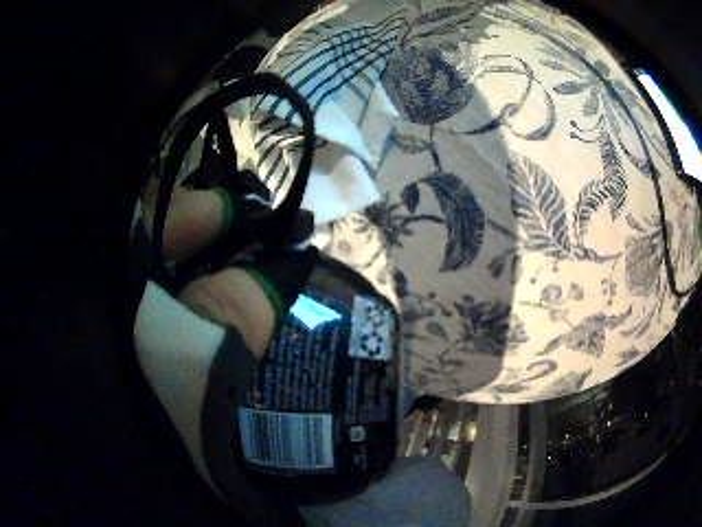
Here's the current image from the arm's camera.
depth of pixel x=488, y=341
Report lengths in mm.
162 millimeters

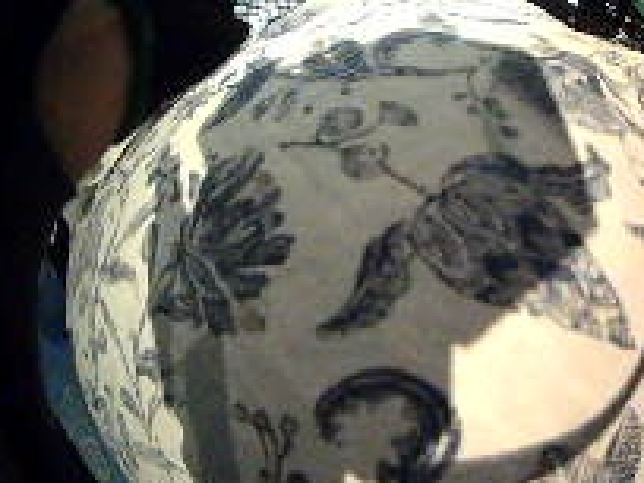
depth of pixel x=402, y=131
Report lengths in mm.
99 millimeters

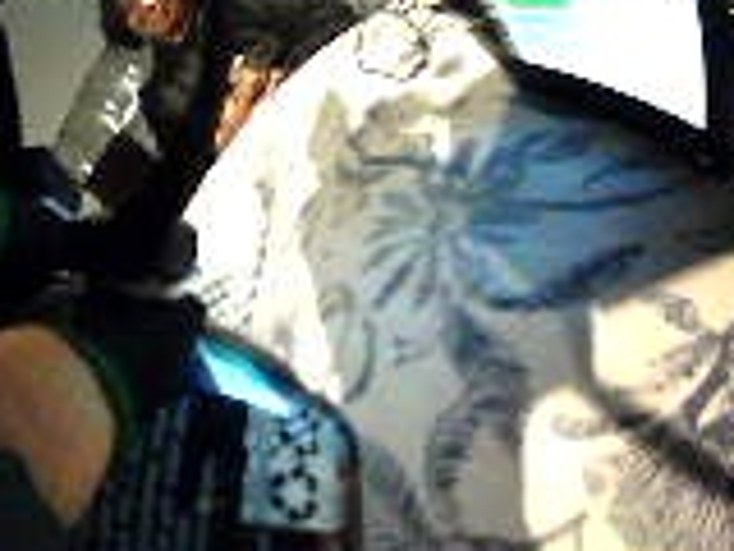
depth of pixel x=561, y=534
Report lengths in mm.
88 millimeters

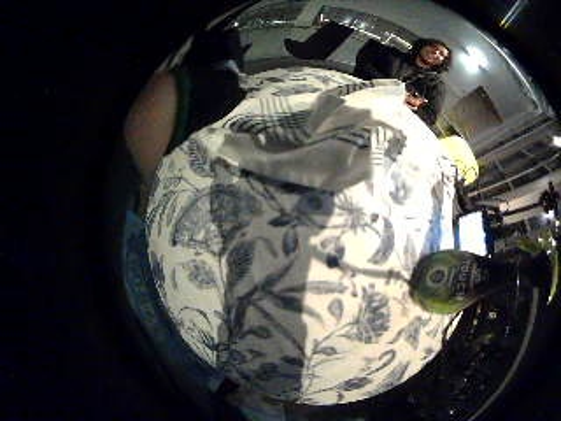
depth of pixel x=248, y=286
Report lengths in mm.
127 millimeters

